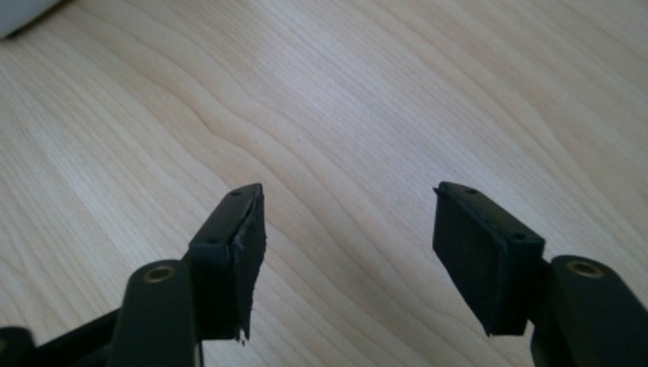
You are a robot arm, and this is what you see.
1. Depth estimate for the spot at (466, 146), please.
16.5 centimeters
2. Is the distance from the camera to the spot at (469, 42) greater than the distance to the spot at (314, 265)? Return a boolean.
true
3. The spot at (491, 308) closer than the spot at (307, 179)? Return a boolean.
true
